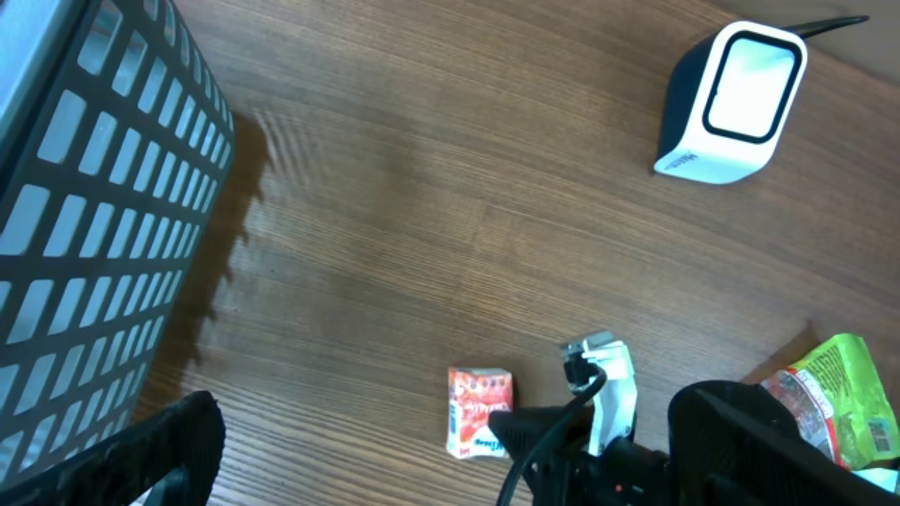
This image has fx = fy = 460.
The white barcode scanner at pixel (738, 72): nearer than 40 inches to the end effector's fingertips?
Answer: yes
